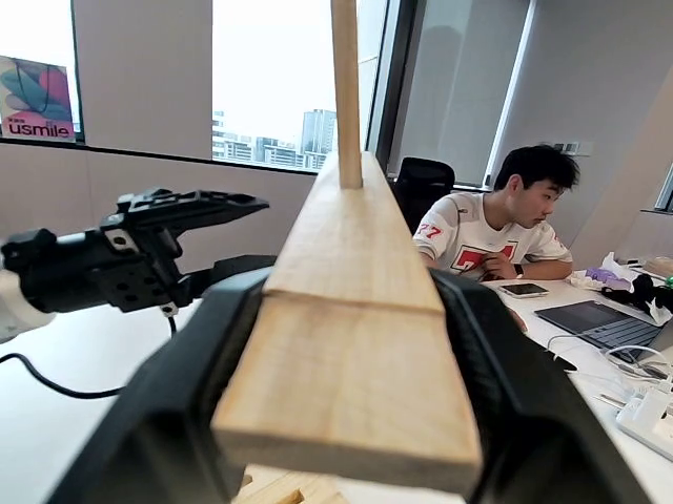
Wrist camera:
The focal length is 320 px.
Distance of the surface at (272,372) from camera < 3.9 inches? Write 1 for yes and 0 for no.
1
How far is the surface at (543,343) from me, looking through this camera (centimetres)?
74.9 centimetres
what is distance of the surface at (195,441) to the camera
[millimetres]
53 millimetres
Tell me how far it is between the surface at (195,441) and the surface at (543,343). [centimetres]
86.6 centimetres
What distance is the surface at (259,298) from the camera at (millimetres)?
75 millimetres
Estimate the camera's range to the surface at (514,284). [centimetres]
112.8 centimetres
